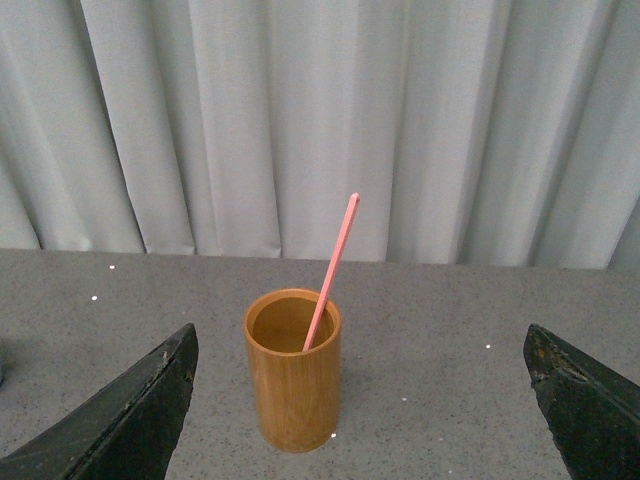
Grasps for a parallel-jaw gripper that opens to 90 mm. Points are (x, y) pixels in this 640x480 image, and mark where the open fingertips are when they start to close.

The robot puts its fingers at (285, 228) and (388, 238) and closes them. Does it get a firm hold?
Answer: No

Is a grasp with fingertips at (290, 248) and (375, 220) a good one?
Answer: Yes

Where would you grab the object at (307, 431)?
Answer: [[241, 337], [345, 346]]

